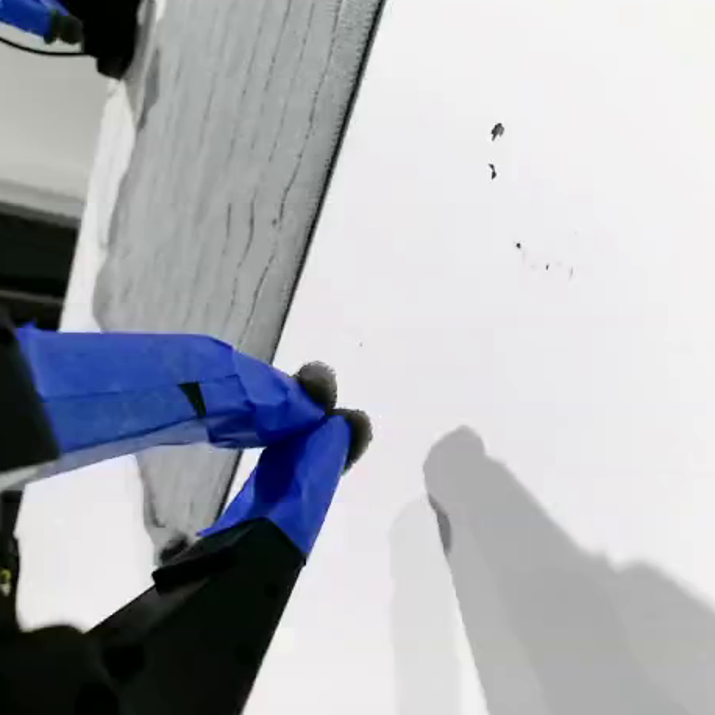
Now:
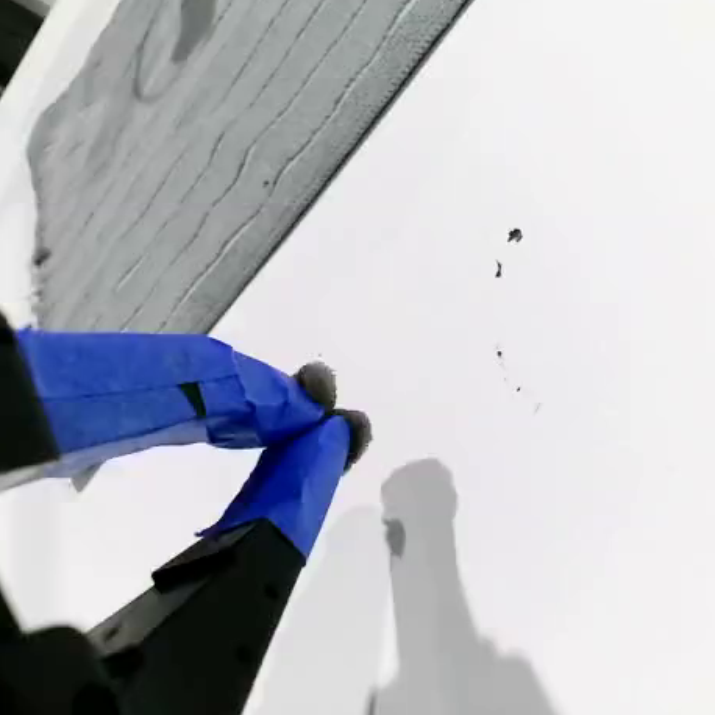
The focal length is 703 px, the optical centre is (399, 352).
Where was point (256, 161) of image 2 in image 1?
[262, 209]
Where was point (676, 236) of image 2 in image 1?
[648, 33]
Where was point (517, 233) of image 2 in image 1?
[499, 128]
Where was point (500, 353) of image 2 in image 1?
[519, 245]
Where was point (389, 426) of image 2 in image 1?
[440, 372]
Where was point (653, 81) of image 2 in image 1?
out of view
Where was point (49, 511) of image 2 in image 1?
hidden
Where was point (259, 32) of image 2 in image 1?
[237, 106]
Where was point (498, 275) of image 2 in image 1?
[493, 176]
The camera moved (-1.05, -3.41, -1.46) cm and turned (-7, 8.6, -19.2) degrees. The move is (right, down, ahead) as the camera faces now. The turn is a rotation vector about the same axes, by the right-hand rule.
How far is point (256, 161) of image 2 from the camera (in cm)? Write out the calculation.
In image 1: (262, 209)
Lens distortion: small
With the camera's turn undone = (262, 209) rotated by (7, -8.6, 19.2) degrees = (218, 52)
Shift in y = 52 - 161 = -109 px
Pixels from centre = 52 - 352 = -300 px
Depth = (focal length · move down - pixels from centre · move ahead) / shift = (703 · (-3.41) - (-300) · (-1.46)) / (-109) = (-2397.23 - 438) / (-109) = -2835.23 / (-109) = 26.0 cm
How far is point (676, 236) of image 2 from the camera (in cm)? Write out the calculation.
In image 1: (648, 33)
Lens distortion: small
With the camera's turn undone = (648, 33) rotated by (7, -8.6, 19.2) degrees = (650, 30)
Shift in y = 30 - 236 = -206 px
Pixels from centre = 30 - 352 = -322 px
Depth = (focal length · move down - pixels from centre · move ahead) / shift = (703 · (-3.41) - (-322) · (-1.46)) / (-206) = (-2397.23 - 470.12) / (-206) = -2867.35 / (-206) = 13.9 cm
